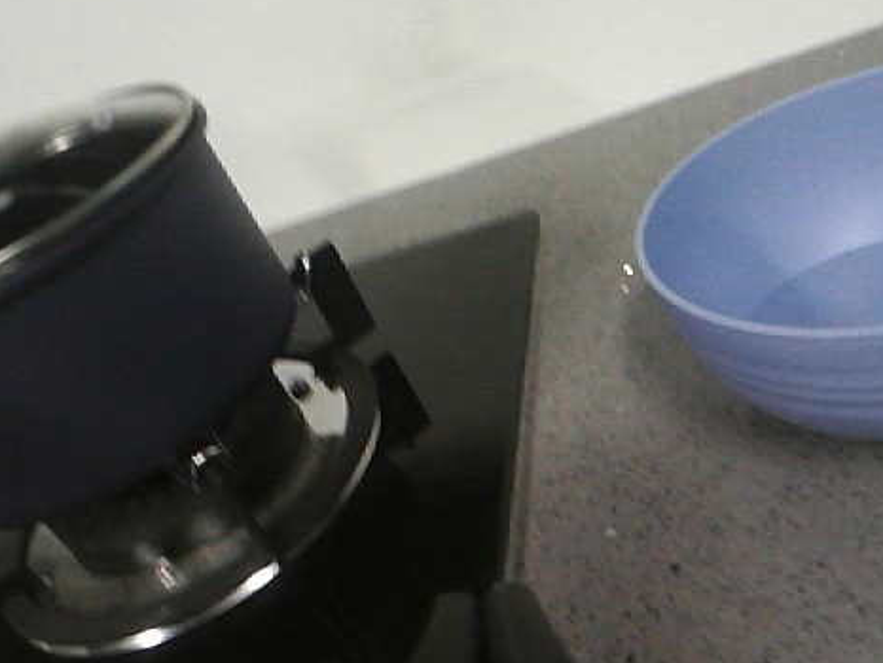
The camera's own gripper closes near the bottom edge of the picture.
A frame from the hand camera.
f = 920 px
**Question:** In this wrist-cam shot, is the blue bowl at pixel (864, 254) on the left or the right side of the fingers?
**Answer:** right

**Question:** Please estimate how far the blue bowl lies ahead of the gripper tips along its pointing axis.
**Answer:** 242 millimetres

